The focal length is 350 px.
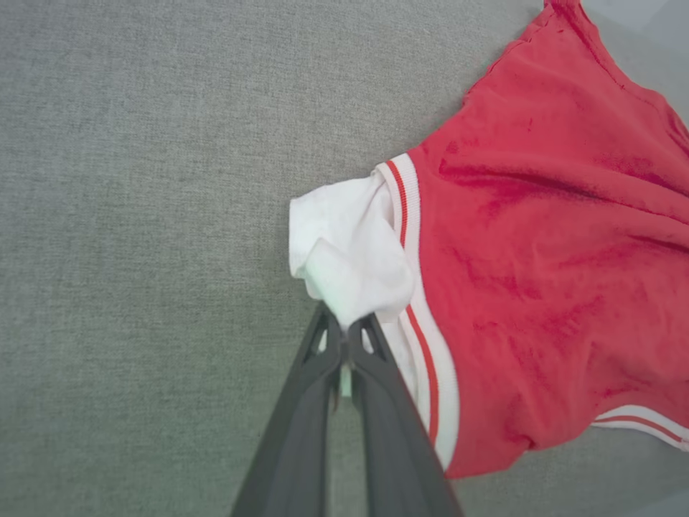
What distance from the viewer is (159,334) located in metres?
0.142

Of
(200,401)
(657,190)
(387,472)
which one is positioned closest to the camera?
(387,472)

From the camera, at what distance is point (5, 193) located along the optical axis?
0.137m

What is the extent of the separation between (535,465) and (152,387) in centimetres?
19.3

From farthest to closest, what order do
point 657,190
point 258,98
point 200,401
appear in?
point 657,190 → point 258,98 → point 200,401

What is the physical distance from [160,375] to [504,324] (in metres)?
0.156

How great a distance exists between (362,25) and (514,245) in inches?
6.57

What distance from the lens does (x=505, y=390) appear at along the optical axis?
0.507 feet

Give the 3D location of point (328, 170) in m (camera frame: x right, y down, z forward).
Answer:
(-0.008, -0.044, 0.177)

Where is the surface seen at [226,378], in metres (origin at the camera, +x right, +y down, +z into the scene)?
(-0.048, 0.049, 0.146)

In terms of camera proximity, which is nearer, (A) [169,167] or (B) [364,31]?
(A) [169,167]

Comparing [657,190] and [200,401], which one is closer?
[200,401]

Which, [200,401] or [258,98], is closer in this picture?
[200,401]

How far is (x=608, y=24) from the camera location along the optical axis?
0.340 metres

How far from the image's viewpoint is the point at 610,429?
204 millimetres

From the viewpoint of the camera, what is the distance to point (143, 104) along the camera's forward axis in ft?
0.532

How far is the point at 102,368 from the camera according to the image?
0.443 ft

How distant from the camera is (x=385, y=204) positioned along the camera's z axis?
0.158 meters

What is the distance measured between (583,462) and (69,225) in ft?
0.929

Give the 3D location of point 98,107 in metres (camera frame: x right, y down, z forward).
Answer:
(-0.112, -0.069, 0.157)

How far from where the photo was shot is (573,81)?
0.767 feet

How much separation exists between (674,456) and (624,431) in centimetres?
4.8

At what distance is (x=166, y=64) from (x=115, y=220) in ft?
0.281
